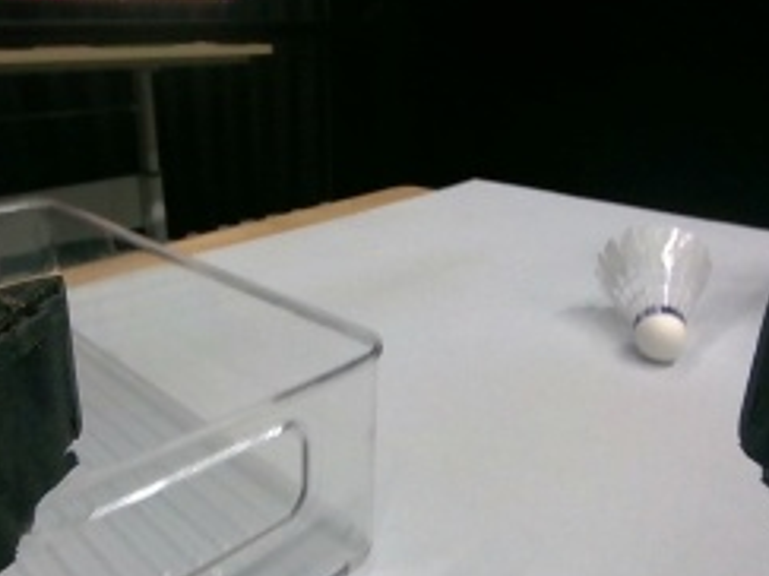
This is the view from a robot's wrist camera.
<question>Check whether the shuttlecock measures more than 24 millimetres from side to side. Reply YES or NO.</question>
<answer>YES</answer>
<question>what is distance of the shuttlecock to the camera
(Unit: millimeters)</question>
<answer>387 millimetres</answer>
